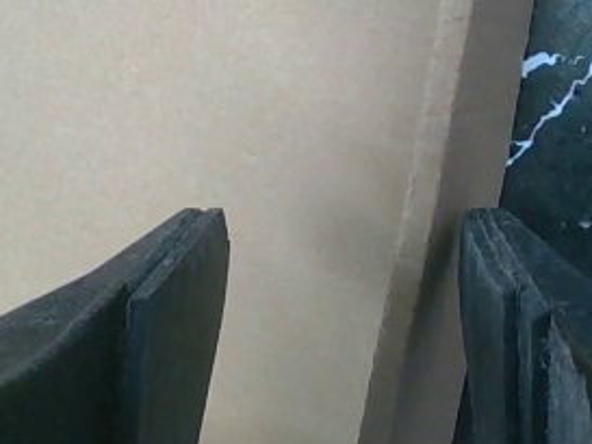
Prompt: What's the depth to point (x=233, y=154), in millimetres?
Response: The distance from the camera to point (x=233, y=154) is 214 millimetres.

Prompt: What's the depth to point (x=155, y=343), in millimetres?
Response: The distance from the camera to point (x=155, y=343) is 105 millimetres.

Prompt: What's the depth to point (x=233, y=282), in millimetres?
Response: The distance from the camera to point (x=233, y=282) is 220 millimetres.

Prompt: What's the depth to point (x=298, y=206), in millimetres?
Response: The distance from the camera to point (x=298, y=206) is 209 millimetres.

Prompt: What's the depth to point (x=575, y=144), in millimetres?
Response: The distance from the camera to point (x=575, y=144) is 180 millimetres.

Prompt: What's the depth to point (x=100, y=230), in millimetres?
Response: The distance from the camera to point (x=100, y=230) is 235 millimetres.

